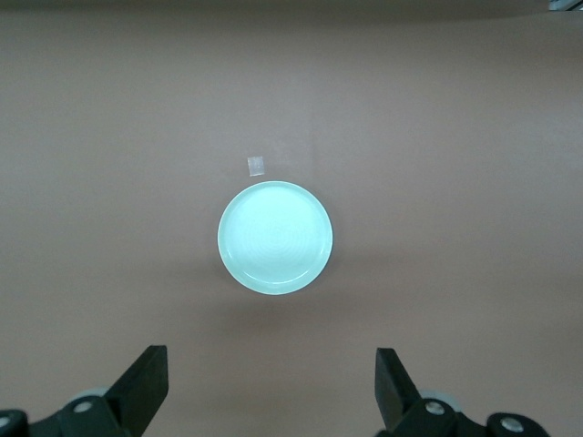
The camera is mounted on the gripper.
In the approach direction, what's the distance between the fingertips and the small pale tape square at 257,164 in cm?
Around 42 cm forward.

For this image, determine the depth of the pale green plate at 275,237. Measure in cm.
58 cm.

Left or right of the gripper: the small pale tape square at 257,164?
That's left.

